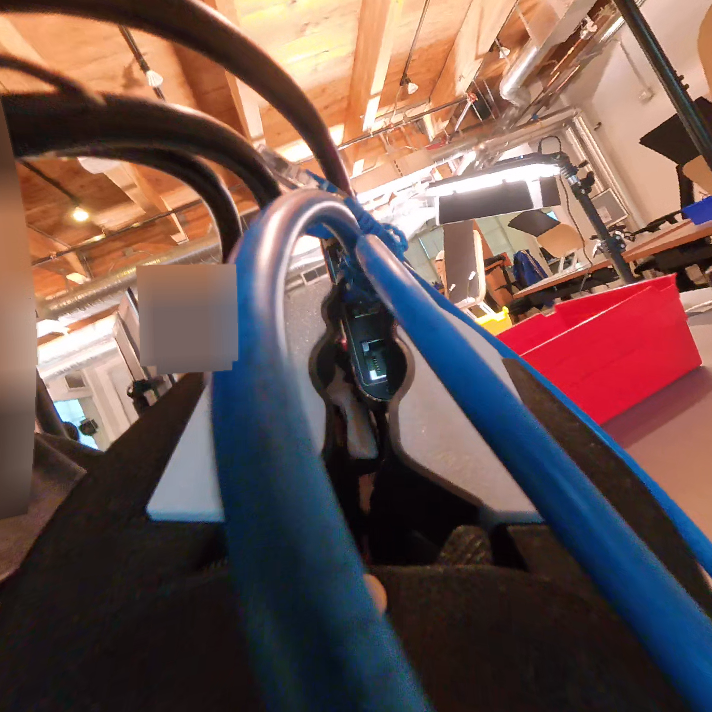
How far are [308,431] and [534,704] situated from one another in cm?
3.7

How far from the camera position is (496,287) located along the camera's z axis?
4.88m

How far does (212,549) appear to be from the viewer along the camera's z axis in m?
0.06

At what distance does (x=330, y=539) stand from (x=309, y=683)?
13 millimetres

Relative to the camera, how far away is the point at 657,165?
4.72 metres

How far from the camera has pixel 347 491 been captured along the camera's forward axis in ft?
0.62

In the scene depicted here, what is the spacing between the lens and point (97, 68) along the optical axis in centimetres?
276.8

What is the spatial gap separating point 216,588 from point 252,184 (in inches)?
3.29

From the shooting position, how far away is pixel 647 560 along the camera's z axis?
5.5 cm

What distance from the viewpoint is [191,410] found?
0.08 metres

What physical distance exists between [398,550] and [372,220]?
11.8 cm

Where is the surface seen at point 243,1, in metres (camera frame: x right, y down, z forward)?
(-0.794, -2.509, 2.713)

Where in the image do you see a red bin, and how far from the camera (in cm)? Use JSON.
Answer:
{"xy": [608, 349], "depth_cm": 42.4}

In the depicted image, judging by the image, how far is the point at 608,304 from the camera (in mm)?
536

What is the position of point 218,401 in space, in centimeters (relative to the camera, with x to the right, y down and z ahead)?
(-1.9, 0.6, 5.8)
